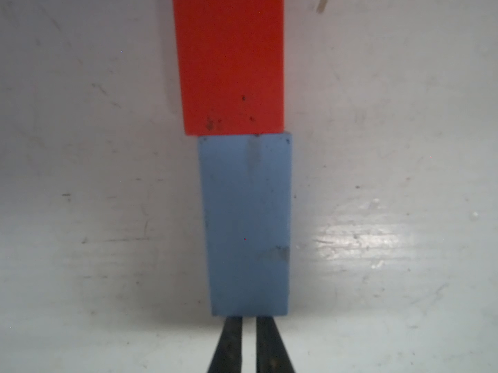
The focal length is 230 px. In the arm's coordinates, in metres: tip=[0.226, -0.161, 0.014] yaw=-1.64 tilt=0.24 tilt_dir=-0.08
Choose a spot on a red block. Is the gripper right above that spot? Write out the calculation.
Red block: pixel (229, 15)
Where the gripper would land: (247, 308)
Gap right in the picture ≈ -0.005 m
Gap up in the picture ≈ 0.098 m
Picture right, in the arm's axes = (cos(yaw), sin(yaw)) = (cos(-1.64), sin(-1.64)) = (-0.069, -0.998)
Picture up, in the arm's axes = (-sin(yaw), cos(yaw)) = (0.998, -0.069)
Move = gap right × picture right + gap up × picture up = -0.005 × (-0.069, -0.998) + 0.098 × (0.998, -0.069) = (0.098, -0.002) m
Target = tip + move = (0.226, -0.161) + (0.098, -0.002) = (0.324, -0.163) m
Distance to move = √(0.098² + (-0.002)²) = 0.098 m
Lined up (within 0.02 m)? 0.098 ≥ 0.02, so no
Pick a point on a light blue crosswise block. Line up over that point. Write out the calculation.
Light blue crosswise block: pixel (245, 162)
Where the gripper would land: (247, 308)
Gap right in the picture ≈ 0.000 m
Gap up in the picture ≈ 0.060 m
Picture right, in the arm's axes = (cos(yaw), sin(yaw)) = (cos(-1.64), sin(-1.64)) = (-0.069, -0.998)
Picture up, in the arm's axes = (-sin(yaw), cos(yaw)) = (0.998, -0.069)
Move = gap right × picture right + gap up × picture up = 0.000 × (-0.069, -0.998) + 0.060 × (0.998, -0.069) = (0.060, -0.004) m
Target = tip + move = (0.226, -0.161) + (0.060, -0.004) = (0.286, -0.165) m
Distance to move = √(0.060² + (-0.004)²) = 0.060 m
Lined up before moving (within 0.02 m)? 0.060 ≥ 0.02, so no
